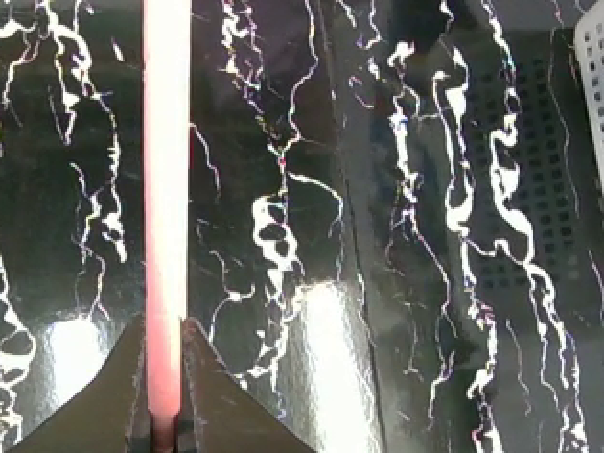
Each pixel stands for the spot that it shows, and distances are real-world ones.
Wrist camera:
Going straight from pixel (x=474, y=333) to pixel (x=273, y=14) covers 23.1 centimeters.
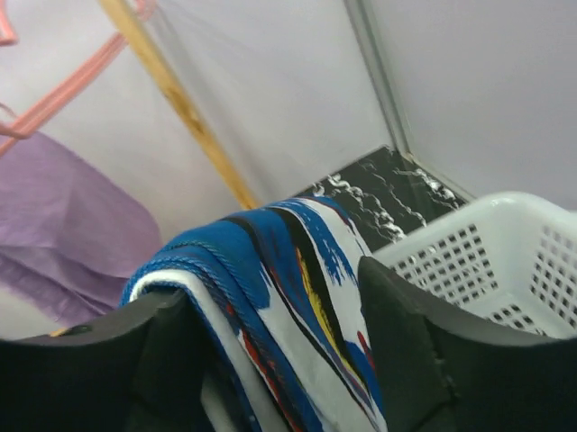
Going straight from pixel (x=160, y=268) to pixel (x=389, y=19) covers 50.5 centimeters.
